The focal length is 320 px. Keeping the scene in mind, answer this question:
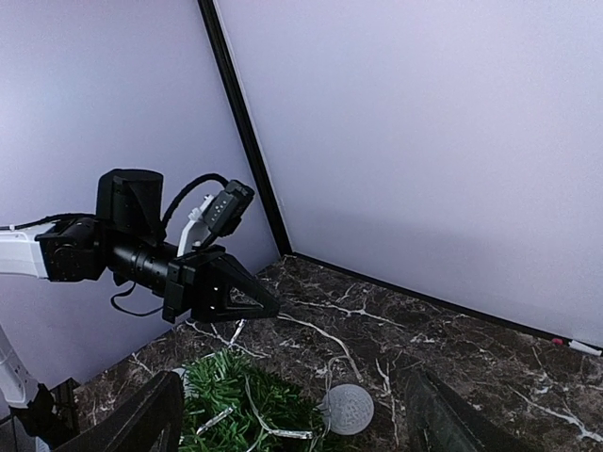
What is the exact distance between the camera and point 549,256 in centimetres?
38.7

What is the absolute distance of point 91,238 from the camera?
31.0cm

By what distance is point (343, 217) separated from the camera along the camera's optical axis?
73.6 cm

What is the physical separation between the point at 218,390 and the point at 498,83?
0.48m

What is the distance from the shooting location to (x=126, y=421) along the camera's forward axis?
0.203 ft

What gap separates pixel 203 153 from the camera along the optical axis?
794 mm

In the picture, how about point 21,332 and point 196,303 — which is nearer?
point 196,303

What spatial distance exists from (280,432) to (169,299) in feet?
0.55

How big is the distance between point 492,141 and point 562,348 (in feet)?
1.16

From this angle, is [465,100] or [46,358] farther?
[46,358]

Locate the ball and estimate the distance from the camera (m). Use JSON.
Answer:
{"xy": [348, 410], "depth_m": 0.247}

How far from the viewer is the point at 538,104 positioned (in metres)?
0.32

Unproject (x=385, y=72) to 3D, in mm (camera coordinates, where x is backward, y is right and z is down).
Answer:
(-480, 155, -257)

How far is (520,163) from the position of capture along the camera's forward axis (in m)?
0.38

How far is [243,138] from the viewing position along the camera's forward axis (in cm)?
85.0

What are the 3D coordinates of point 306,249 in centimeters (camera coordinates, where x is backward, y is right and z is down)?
(-92.1, 4.0, 6.4)

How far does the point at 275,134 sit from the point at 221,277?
55.8cm

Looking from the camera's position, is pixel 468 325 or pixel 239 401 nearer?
pixel 239 401
